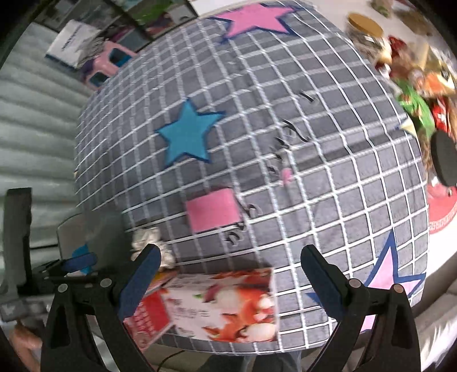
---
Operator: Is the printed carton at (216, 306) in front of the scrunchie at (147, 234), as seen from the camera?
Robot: yes
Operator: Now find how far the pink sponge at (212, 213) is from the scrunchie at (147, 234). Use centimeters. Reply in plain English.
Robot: About 10.5 cm, straight-line.
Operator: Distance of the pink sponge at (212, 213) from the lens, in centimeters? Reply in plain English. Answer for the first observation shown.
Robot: Its depth is about 22.9 cm.
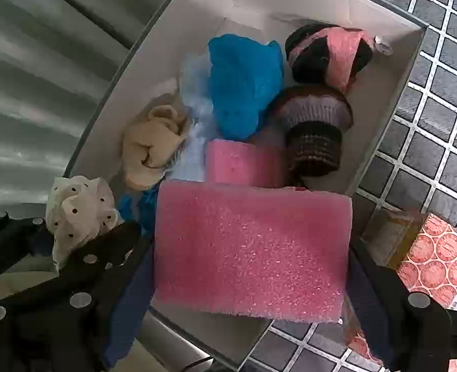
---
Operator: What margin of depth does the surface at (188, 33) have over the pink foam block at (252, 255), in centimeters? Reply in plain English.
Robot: Roughly 17.3 cm farther from the camera.
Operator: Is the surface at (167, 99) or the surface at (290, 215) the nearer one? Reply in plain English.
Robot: The surface at (290, 215) is in front.
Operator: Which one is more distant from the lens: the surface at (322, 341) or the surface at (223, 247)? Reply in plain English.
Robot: The surface at (322, 341), by depth.
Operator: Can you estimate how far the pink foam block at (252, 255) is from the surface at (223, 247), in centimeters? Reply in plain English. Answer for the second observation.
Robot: Approximately 1.0 cm.
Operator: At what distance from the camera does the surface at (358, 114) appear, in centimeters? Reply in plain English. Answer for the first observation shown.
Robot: That's 19.1 cm.
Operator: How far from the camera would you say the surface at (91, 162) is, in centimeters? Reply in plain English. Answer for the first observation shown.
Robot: Depth: 35.0 cm.
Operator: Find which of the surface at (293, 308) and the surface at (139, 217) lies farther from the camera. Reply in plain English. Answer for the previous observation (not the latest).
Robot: The surface at (139, 217) is farther.
